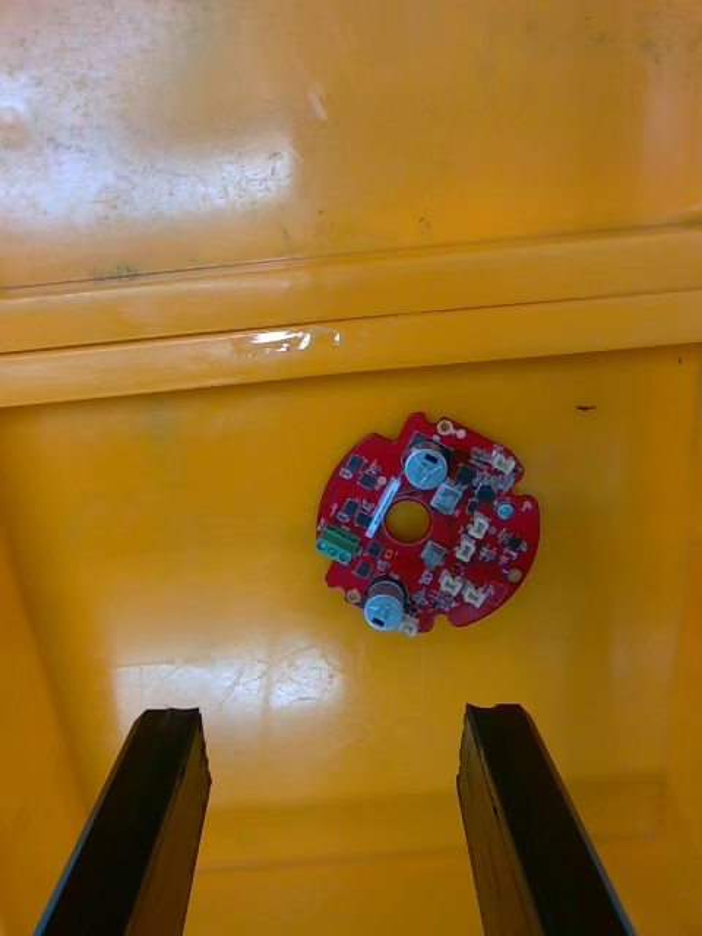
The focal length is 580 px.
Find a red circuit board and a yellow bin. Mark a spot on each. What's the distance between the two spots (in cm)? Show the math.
Red circuit board: at (357, 495), depth ≈ 24.2 cm
Yellow bin: at (361, 164), depth ≈ 20.9 cm
Gap across the image ≈ 12.3 cm
Depth gap = 24.2 - 20.9 = 3.3 cm
Distance = √(gap across the image² + depth gap²) = √(12.3² + 3.3²) = 12.7 cm
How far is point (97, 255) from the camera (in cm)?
21.8
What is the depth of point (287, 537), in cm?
25.2
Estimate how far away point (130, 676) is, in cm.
27.5
